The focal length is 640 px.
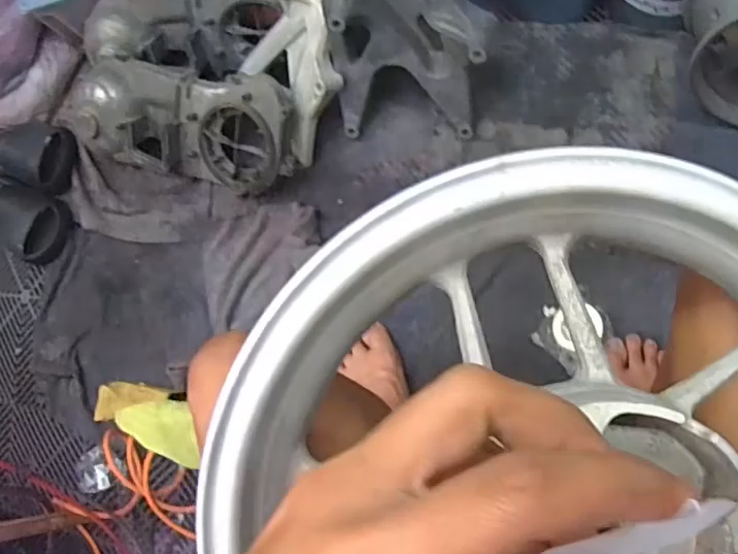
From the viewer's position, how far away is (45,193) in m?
1.018

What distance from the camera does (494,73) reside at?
2.973ft

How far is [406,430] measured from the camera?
5.92 inches

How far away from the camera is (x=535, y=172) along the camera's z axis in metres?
0.260

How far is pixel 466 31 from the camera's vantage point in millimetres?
733

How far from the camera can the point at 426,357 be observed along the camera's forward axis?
0.828 meters

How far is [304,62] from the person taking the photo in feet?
2.802

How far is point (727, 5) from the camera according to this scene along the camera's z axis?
0.606 metres

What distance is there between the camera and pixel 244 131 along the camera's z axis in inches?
34.92
